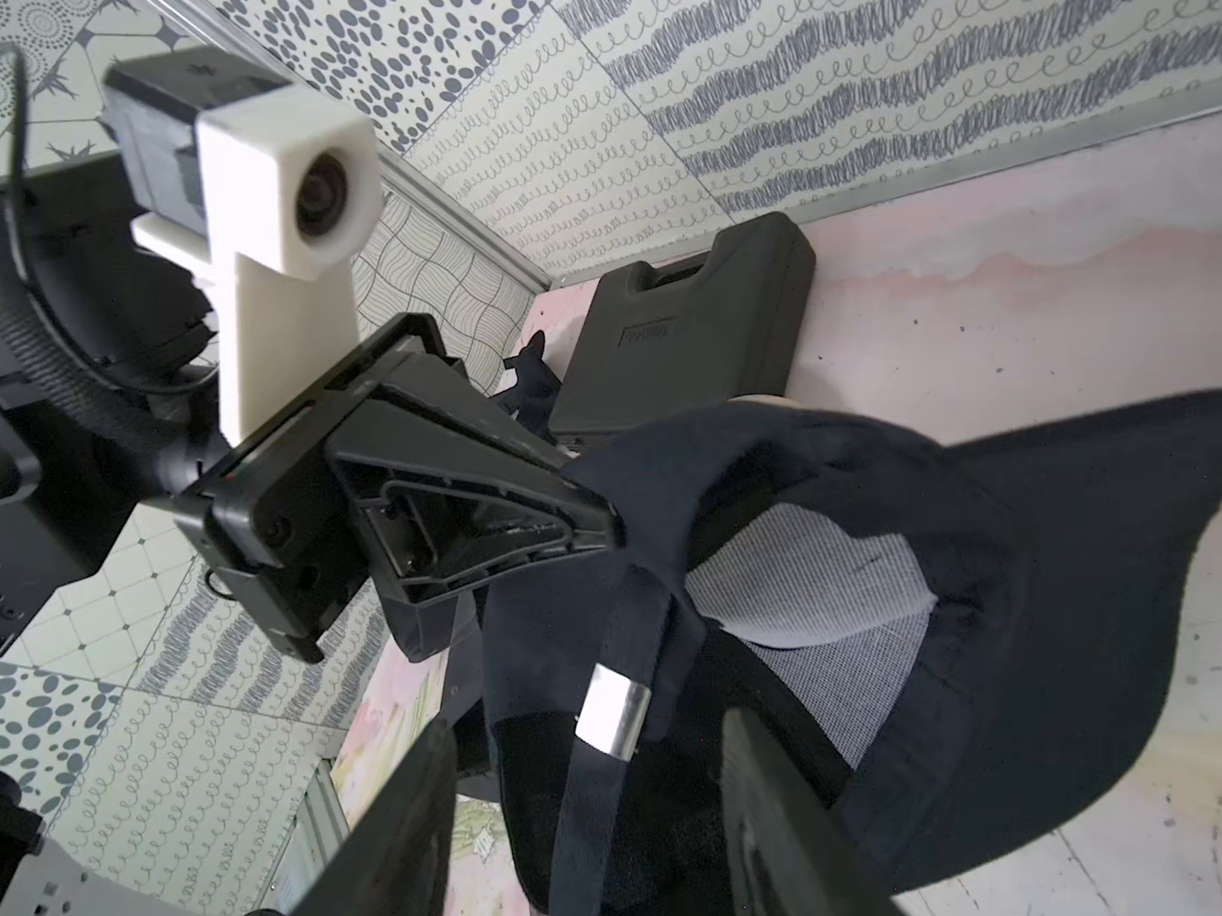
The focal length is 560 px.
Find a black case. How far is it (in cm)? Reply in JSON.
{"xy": [690, 330], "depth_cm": 46.1}
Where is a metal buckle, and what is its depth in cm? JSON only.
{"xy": [618, 700], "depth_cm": 15.3}
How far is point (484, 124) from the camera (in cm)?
63.8
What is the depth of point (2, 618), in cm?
20.0
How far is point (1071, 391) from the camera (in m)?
0.302
